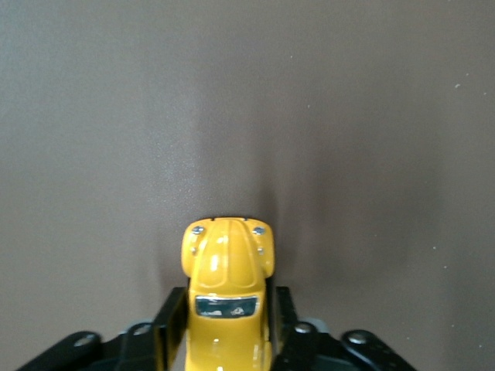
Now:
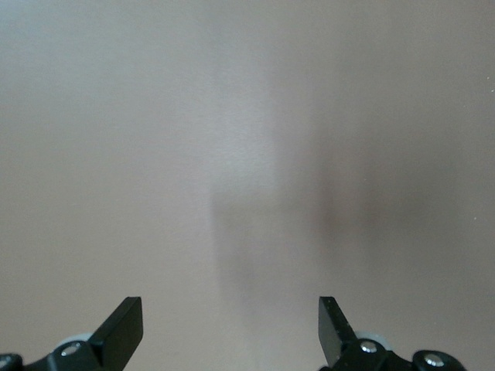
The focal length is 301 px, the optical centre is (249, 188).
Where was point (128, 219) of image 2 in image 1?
out of view
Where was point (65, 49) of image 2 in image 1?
out of view
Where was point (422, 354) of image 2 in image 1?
on the gripper
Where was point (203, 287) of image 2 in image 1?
out of view
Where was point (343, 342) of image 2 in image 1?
on the gripper
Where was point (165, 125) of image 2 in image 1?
out of view
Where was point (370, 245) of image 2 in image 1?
out of view
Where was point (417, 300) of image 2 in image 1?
out of view
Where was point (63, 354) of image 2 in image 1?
on the gripper
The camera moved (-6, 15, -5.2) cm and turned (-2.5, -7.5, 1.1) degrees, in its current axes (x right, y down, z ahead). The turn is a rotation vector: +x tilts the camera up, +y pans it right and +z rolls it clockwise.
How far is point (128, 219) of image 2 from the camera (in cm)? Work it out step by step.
Match in image 1: out of view, so can't triangulate
Estimated depth ≈ 26.0 cm
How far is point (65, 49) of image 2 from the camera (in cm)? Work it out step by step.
Match in image 1: out of view, so can't triangulate
Estimated depth ≈ 25.0 cm
